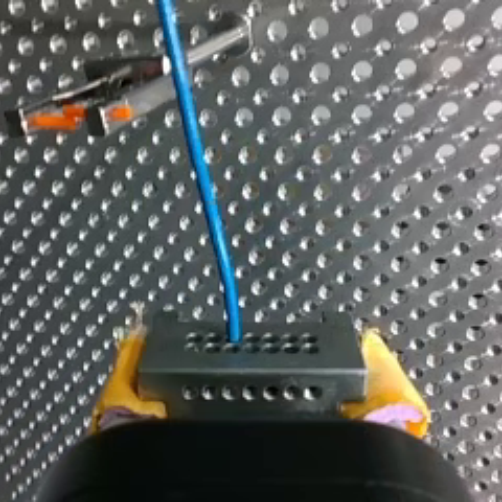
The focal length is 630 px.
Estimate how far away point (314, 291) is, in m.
0.36
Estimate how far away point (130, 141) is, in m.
0.35
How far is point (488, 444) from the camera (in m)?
0.38
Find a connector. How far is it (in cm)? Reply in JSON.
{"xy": [252, 358], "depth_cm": 11.4}
